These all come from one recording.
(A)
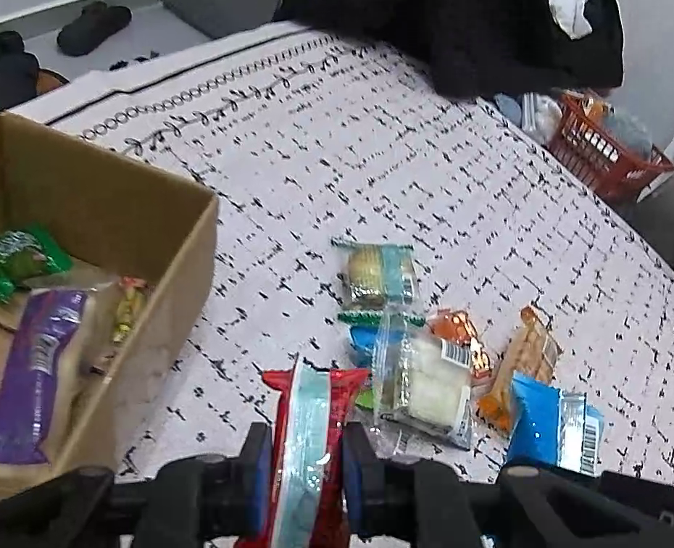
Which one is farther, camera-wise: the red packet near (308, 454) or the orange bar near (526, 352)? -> the orange bar
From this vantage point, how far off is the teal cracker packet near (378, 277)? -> 0.373 m
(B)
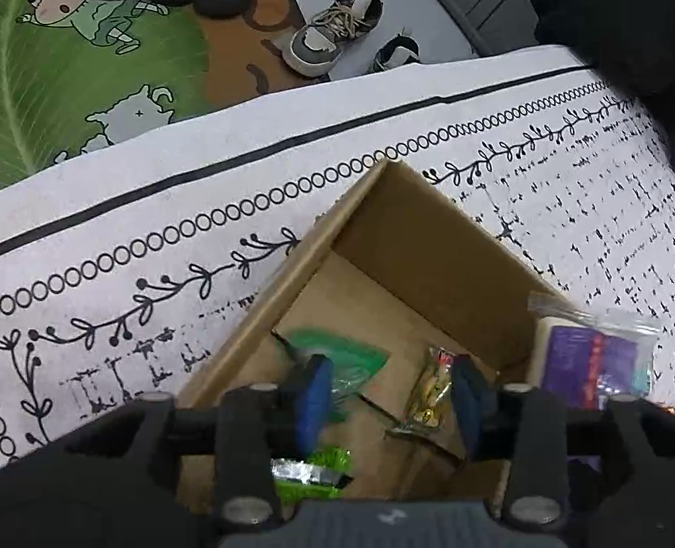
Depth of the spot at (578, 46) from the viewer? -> 0.512 m
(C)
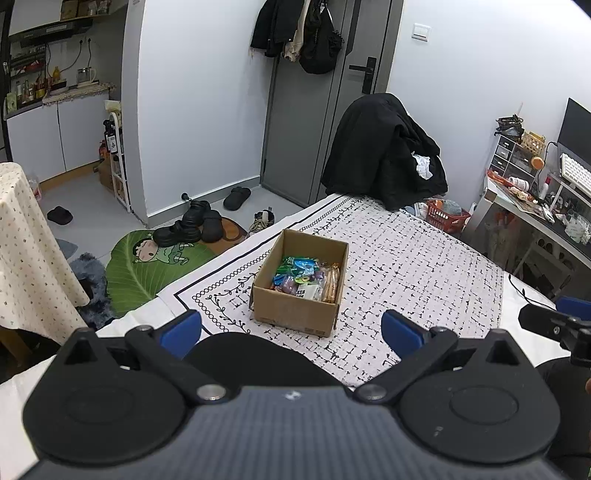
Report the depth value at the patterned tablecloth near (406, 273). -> 0.679 m
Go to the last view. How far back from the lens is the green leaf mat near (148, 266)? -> 1.191 m
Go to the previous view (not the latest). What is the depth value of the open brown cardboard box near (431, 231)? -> 0.260 m
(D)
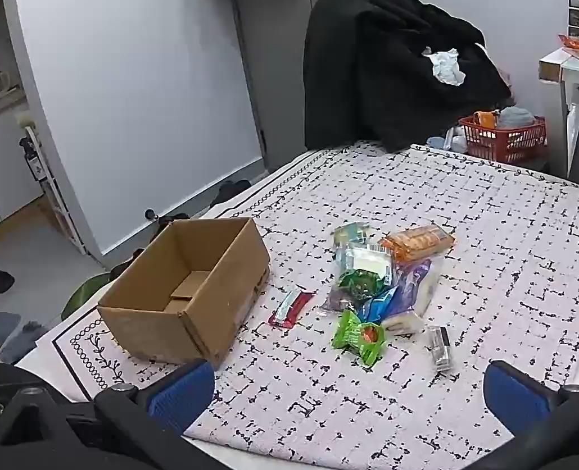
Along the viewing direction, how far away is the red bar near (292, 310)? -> 0.537 m
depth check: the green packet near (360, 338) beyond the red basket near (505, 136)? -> no
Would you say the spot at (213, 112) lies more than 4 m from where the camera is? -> no
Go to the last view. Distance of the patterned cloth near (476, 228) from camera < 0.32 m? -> no
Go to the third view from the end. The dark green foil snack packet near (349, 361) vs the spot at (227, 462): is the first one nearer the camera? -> no
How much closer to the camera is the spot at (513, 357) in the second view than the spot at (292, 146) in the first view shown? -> 0.163 m
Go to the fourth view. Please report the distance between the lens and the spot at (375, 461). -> 0.337 m
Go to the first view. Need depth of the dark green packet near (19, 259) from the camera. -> 0.273 m
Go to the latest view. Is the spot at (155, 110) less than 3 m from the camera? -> yes
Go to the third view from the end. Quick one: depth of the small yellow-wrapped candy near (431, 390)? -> 0.284 m
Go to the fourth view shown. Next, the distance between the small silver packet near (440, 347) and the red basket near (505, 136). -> 0.531 m
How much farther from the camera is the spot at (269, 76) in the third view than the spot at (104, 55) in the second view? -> 0.764 m
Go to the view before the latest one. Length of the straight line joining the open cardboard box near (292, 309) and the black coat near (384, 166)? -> 0.647 m
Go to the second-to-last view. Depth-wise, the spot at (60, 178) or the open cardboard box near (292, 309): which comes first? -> the open cardboard box near (292, 309)
